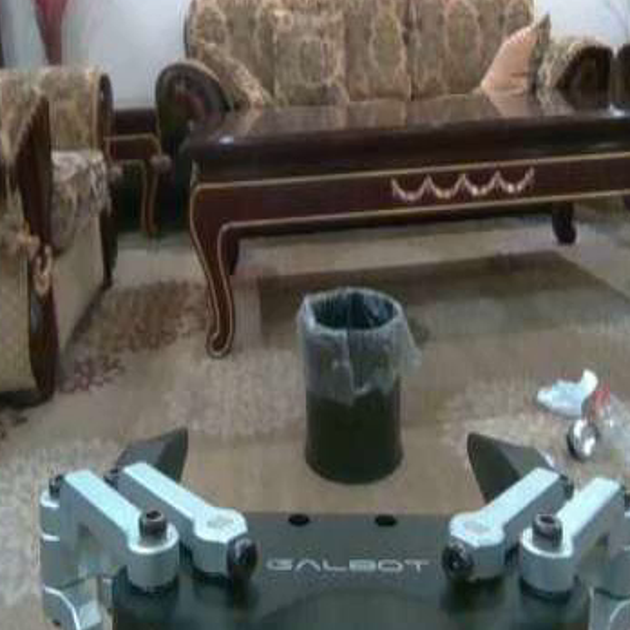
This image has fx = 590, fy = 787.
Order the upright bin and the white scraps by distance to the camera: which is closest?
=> The upright bin
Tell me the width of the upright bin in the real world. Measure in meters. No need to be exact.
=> 0.2 m
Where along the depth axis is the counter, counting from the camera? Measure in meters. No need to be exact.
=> 1.8 m
